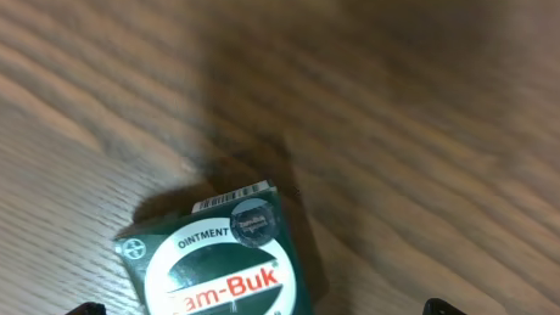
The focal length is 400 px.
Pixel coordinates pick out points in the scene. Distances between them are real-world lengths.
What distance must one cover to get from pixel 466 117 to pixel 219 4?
11.2 centimetres

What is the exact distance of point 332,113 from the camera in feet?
0.550

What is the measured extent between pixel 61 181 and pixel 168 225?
56mm

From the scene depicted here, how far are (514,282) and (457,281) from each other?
1.06 inches

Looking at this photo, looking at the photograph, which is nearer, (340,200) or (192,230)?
(192,230)

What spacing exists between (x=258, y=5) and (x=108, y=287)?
136mm

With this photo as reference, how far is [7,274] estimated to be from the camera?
162 millimetres

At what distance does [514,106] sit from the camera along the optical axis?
17.4 centimetres

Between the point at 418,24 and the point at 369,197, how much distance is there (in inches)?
2.88

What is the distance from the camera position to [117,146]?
16.1 cm

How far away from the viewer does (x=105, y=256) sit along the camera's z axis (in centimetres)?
16.5

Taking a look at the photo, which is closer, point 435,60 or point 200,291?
point 200,291

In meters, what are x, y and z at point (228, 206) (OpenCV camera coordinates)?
(-0.019, 0.018, 0.144)

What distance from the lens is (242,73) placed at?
16.3 centimetres

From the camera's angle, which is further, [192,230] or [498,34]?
[498,34]

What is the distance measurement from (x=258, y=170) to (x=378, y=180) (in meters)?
0.051

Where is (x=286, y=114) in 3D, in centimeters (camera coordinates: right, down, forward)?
(0.2, -1.7, 16.6)

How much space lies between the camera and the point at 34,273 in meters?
0.163

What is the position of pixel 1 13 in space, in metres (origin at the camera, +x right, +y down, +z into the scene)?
(-0.110, -0.057, 0.152)

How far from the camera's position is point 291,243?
0.147 meters

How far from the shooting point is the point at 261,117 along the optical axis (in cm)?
16.5
